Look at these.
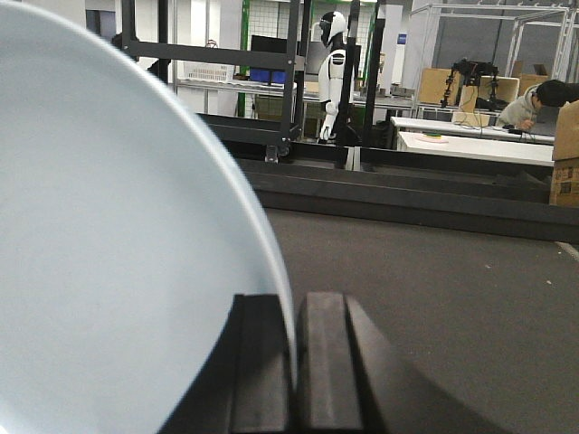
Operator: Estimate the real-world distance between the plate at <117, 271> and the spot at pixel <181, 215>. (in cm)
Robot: 2.8
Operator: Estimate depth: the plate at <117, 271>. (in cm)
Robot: 13.7
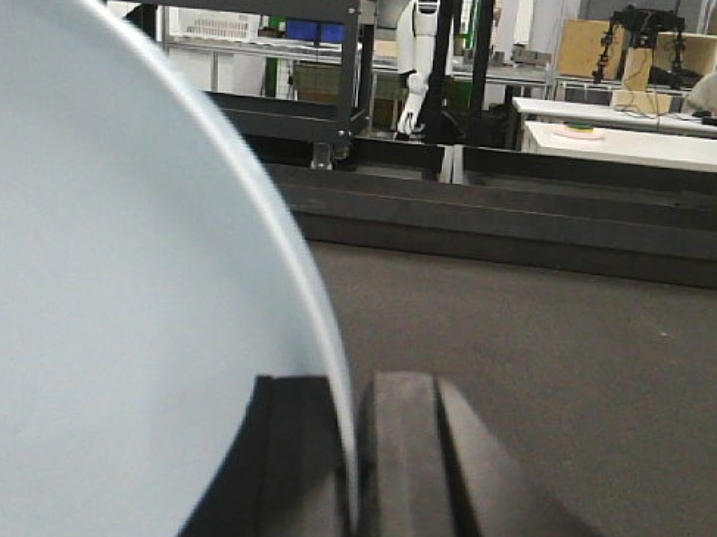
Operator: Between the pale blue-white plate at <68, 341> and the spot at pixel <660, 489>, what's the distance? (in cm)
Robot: 56.1
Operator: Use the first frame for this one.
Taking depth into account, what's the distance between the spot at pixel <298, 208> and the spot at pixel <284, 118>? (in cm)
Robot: 78.4
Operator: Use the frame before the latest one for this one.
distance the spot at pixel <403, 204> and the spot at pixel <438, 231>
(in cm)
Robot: 9.6
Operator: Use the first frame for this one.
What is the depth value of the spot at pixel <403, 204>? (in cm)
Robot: 100.7
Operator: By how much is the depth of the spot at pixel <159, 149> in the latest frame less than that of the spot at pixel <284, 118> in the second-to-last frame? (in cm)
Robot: 164.1
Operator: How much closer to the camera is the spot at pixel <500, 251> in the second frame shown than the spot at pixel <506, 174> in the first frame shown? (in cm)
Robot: 80.7
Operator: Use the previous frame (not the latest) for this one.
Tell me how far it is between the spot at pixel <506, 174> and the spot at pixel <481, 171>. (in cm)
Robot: 9.3
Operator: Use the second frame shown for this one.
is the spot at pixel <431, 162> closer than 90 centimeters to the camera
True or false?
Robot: false
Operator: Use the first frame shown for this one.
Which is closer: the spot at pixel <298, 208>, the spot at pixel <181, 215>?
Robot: spot at pixel <181, 215>
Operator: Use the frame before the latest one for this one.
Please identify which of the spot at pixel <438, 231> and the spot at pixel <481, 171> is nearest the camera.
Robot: spot at pixel <438, 231>
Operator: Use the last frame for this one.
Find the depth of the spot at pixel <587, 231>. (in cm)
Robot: 102.2
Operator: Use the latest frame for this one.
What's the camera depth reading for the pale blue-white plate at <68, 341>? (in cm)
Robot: 13.6
